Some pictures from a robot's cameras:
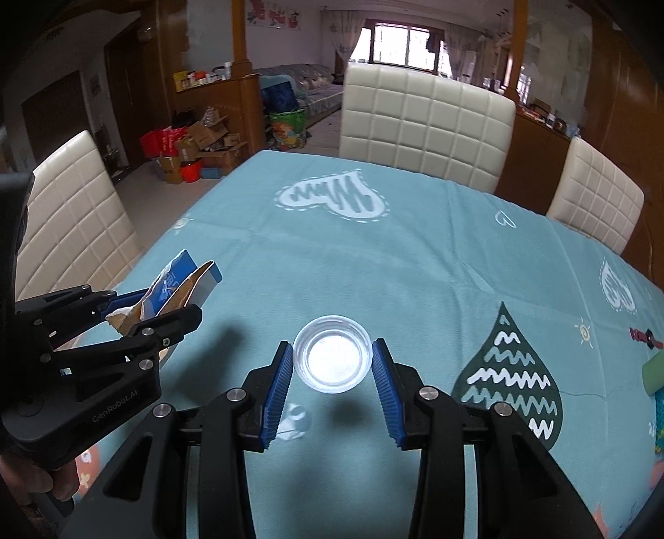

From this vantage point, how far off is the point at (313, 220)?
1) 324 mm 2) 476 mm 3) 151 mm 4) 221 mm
1) 324 mm
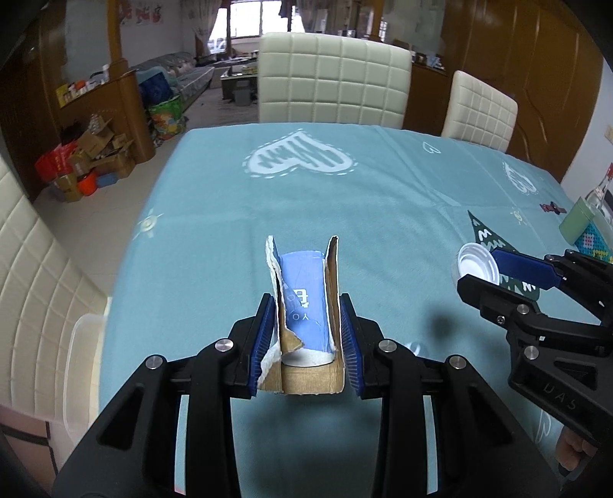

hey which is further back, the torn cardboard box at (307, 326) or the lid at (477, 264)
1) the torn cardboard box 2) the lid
2) the lid
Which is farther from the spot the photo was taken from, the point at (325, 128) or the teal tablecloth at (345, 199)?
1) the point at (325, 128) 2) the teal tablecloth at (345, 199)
1) the point at (325, 128)
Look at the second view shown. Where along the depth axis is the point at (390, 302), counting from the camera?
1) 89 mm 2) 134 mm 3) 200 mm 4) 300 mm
3) 200 mm
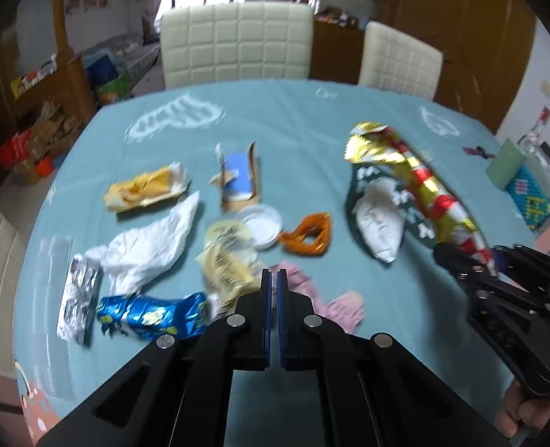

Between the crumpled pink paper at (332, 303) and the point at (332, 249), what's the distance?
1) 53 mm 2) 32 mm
1) 53 mm
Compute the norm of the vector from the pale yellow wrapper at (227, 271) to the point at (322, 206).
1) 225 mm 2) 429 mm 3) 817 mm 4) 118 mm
4) 118 mm
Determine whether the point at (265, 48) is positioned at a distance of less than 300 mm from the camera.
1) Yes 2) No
2) No
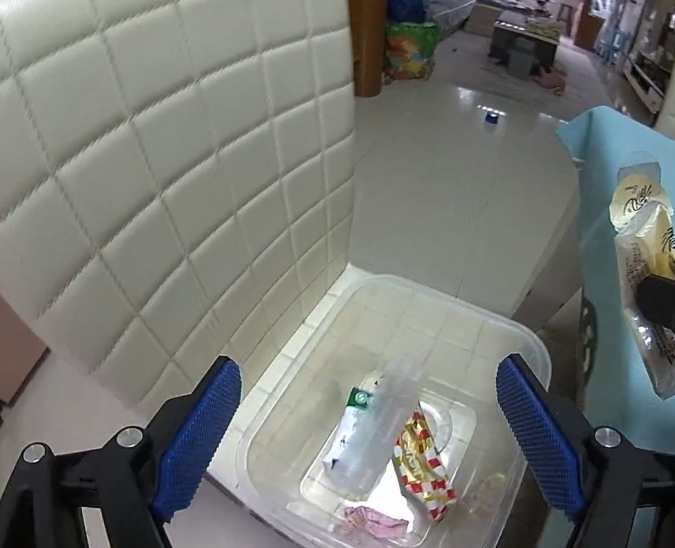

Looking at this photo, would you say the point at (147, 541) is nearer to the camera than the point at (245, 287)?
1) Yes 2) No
1) Yes
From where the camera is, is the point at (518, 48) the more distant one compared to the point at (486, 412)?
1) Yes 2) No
1) Yes
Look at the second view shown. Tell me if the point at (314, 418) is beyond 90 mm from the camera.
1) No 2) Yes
2) Yes
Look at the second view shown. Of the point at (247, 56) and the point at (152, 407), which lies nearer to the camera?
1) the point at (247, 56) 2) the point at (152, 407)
2) the point at (152, 407)
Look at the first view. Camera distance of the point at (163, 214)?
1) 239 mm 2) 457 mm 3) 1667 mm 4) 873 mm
3) 1667 mm
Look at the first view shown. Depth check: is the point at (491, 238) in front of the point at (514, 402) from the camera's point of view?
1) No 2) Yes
1) No
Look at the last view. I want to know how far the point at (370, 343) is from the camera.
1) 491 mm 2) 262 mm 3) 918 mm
1) 491 mm
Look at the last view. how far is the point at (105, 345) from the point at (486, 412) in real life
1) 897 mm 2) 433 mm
2) 433 mm
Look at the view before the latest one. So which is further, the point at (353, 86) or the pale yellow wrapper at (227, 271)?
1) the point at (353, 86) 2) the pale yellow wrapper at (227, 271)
1) the point at (353, 86)
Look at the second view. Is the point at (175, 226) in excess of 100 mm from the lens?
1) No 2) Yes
2) Yes
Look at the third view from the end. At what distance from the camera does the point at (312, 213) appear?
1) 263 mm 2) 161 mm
1) 263 mm
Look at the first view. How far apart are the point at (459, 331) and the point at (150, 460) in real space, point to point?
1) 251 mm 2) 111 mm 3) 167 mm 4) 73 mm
1) 251 mm
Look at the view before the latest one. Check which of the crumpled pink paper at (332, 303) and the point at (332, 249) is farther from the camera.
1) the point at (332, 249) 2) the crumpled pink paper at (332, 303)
1) the point at (332, 249)
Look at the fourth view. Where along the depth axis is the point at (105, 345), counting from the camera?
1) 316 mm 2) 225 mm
2) 225 mm
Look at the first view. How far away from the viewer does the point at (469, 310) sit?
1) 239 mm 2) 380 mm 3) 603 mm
1) 239 mm
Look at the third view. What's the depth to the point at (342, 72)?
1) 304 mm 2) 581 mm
2) 581 mm
